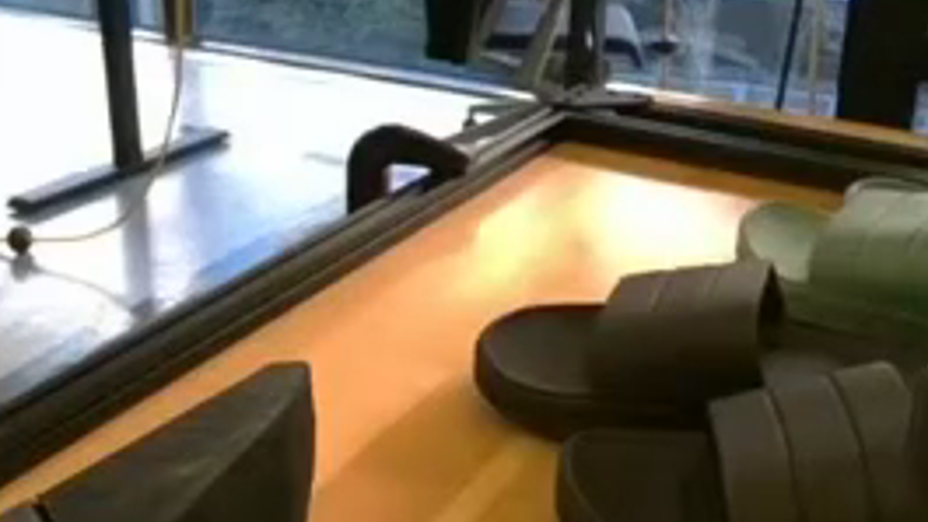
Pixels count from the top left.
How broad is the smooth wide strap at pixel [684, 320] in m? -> 0.069 meters
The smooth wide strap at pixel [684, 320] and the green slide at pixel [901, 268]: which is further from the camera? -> The green slide
